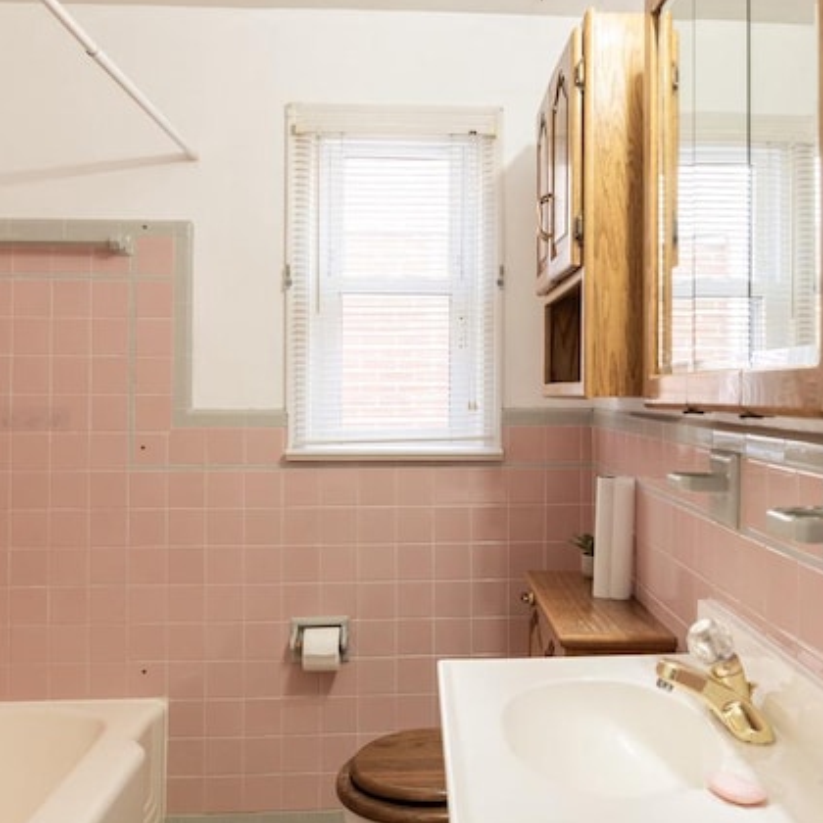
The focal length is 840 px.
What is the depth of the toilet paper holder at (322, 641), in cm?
251.2
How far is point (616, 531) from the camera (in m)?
2.031
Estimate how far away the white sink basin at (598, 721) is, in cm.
134.6
